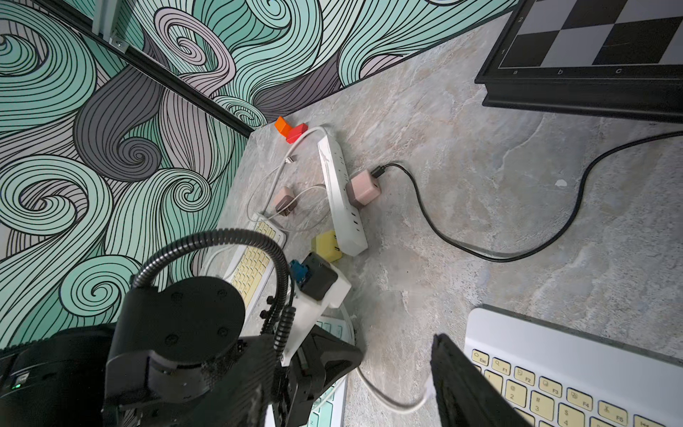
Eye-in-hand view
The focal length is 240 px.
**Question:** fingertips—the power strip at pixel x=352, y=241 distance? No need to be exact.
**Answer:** 237 millimeters

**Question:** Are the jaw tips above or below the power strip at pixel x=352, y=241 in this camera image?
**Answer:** below

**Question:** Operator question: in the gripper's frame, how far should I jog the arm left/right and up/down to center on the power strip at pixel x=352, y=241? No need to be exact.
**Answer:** 4 millimeters right, 95 millimeters down

